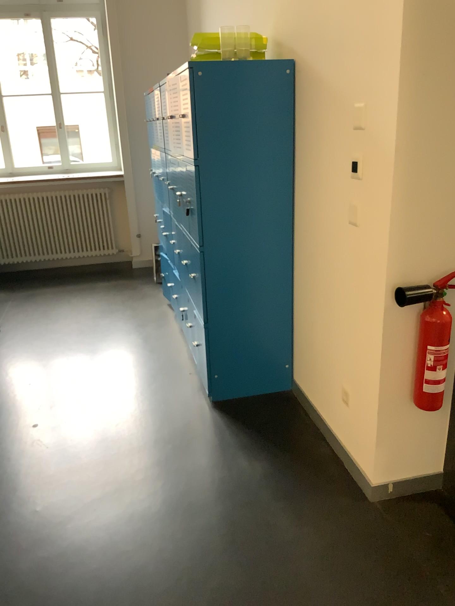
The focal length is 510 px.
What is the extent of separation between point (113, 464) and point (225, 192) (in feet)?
4.57

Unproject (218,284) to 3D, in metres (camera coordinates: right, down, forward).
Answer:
(-0.04, -0.06, 2.63)

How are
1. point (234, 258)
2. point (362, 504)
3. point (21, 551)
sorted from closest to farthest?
point (21, 551) → point (362, 504) → point (234, 258)

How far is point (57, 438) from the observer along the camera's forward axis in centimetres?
257

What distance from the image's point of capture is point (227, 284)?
8.68 feet

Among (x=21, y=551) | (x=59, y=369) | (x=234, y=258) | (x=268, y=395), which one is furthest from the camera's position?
(x=59, y=369)

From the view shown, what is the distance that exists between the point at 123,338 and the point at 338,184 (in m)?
2.22

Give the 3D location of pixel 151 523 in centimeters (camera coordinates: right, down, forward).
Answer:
(-29, 89, 200)

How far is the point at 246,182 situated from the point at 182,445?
52.2 inches

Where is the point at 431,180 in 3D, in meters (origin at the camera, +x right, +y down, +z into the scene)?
(0.66, -0.38, 1.65)

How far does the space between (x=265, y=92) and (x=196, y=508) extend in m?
1.87

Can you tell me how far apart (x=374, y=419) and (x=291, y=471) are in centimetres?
53

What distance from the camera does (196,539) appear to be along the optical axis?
1.91 m

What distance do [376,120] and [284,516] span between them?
4.95 feet

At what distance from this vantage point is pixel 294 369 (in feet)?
9.40

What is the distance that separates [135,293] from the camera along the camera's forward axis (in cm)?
475

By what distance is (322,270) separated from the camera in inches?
92.4

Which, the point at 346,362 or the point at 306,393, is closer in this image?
the point at 346,362

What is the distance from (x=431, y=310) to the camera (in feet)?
6.00

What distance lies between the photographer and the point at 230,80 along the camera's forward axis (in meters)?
2.33

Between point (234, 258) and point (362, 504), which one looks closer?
point (362, 504)

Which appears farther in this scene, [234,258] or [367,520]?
[234,258]

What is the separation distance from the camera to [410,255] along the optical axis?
1764 millimetres
